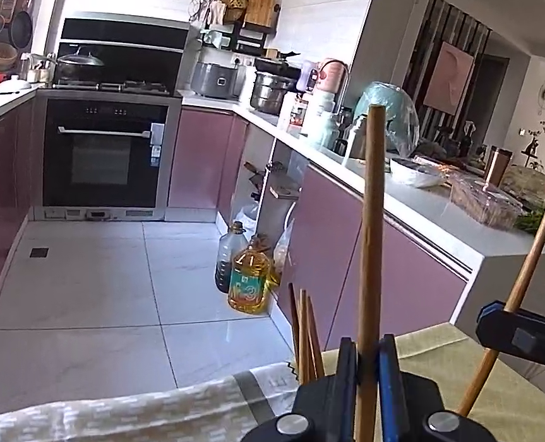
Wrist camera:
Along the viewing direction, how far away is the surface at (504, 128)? 157.2 inches
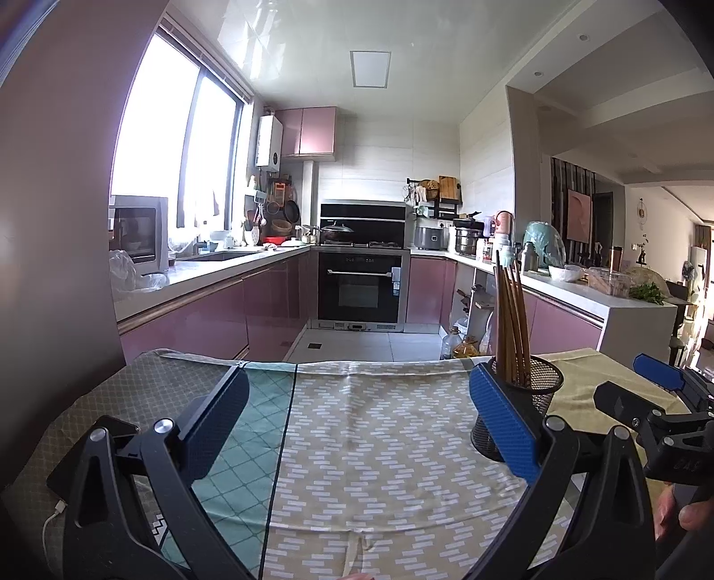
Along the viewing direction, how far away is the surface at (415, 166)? 111.4 inches
